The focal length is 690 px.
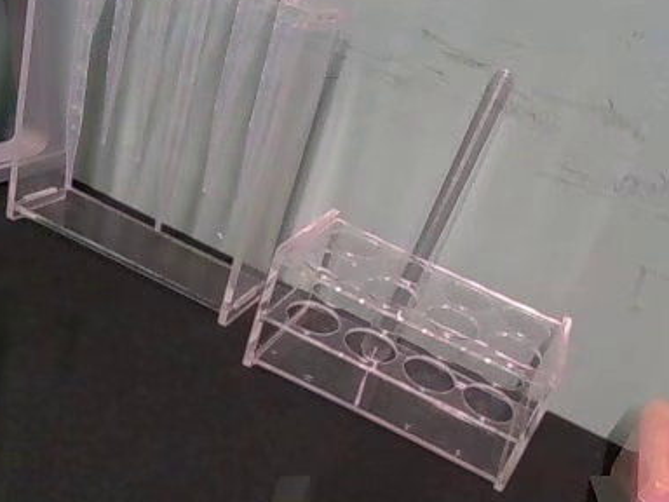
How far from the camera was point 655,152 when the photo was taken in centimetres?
34.9

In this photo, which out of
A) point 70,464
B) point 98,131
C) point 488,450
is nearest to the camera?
point 70,464

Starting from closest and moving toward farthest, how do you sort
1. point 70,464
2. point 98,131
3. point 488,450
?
point 70,464, point 488,450, point 98,131

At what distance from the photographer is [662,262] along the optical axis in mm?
365

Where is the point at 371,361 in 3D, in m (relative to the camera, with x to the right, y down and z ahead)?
(0.022, 0.064, 0.392)

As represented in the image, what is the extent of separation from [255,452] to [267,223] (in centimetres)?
17.5

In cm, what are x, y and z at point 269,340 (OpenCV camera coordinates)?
(-3.6, 5.1, 39.0)

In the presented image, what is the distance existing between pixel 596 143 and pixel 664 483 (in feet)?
0.59

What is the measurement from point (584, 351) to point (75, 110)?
340 mm

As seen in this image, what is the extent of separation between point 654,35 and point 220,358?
11.07 inches

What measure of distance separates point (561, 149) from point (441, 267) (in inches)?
3.99

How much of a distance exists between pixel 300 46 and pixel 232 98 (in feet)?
0.22

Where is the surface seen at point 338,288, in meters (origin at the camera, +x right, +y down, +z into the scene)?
(0.003, 0.023, 0.425)

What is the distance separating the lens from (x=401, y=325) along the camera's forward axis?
0.42m

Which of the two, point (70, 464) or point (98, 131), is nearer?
point (70, 464)

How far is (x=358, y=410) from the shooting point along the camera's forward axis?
14.44 inches

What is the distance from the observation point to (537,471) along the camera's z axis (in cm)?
36.7

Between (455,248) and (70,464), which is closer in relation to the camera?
(70,464)

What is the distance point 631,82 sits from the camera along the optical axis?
13.52 inches

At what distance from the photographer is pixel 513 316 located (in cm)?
40.6

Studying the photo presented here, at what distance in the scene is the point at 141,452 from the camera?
12.29 inches

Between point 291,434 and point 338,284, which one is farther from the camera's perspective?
point 338,284

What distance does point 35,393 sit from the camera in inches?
12.85
